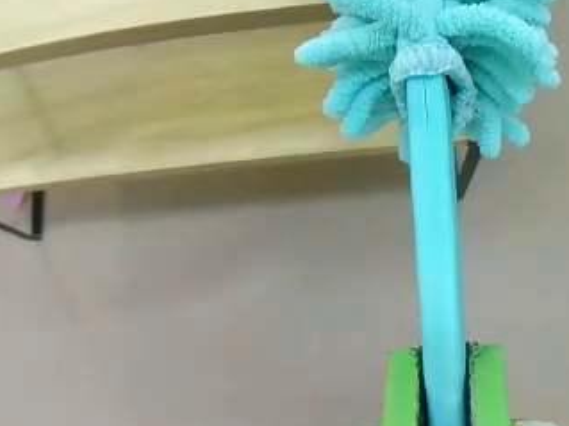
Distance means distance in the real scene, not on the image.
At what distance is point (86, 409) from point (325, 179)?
0.30 metres

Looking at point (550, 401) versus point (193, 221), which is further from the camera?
point (193, 221)

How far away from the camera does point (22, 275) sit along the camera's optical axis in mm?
600

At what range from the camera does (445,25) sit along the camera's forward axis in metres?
0.13

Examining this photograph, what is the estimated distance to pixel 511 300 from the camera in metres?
0.53

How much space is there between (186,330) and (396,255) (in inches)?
7.71

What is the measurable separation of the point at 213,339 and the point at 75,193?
0.20m

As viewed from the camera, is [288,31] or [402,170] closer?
[288,31]

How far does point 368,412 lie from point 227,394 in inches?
4.78

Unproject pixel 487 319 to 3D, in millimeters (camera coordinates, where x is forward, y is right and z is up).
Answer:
(524, 170, -92)

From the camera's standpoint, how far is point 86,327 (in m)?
0.58

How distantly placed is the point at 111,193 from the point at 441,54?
0.51m

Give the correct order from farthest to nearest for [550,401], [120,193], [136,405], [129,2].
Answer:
[120,193]
[136,405]
[550,401]
[129,2]

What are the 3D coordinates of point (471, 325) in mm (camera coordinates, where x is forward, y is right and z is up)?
(526, 156, -96)

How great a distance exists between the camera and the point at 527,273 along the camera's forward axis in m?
0.53

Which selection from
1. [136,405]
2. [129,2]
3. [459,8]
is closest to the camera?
[459,8]

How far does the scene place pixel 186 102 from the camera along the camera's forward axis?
17.05 inches

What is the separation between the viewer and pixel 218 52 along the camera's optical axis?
0.44m

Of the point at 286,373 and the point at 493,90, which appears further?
the point at 286,373

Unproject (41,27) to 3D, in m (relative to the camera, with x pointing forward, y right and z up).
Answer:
(0.251, -0.103, 0.075)

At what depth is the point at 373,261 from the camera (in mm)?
551

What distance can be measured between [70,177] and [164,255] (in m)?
0.16

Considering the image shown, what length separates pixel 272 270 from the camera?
56.3 cm
